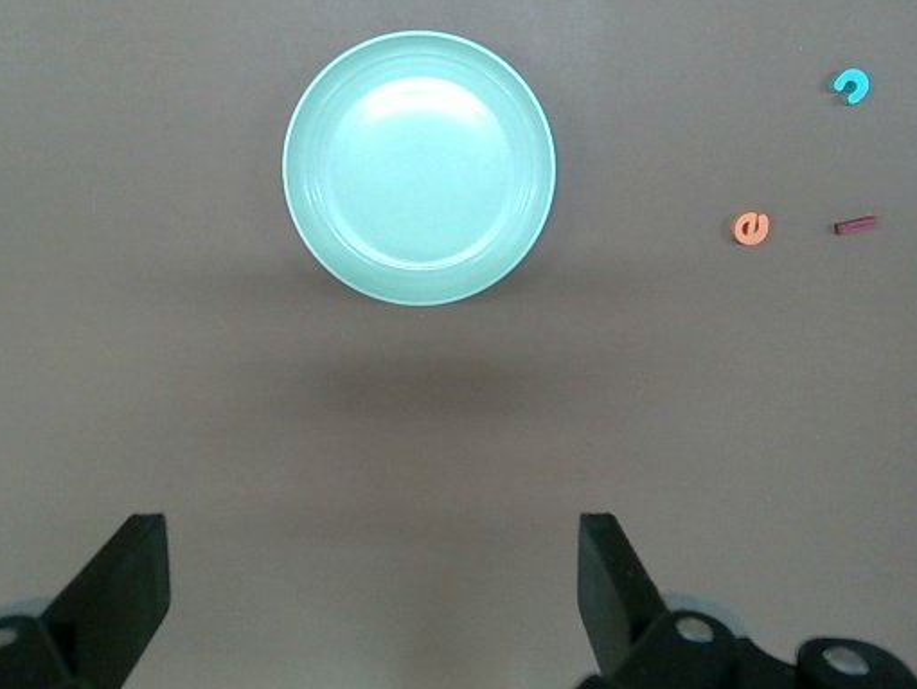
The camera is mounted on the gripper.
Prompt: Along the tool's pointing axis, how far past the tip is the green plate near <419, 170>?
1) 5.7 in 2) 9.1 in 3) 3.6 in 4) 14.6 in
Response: 4)

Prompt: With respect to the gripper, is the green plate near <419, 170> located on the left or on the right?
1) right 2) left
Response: 1)

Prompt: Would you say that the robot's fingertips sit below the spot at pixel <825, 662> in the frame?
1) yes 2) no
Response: 2)

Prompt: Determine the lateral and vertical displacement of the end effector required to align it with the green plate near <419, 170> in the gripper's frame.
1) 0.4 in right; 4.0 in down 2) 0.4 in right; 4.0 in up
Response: 2)

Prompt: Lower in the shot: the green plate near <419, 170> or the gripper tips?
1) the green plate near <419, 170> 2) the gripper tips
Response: 2)

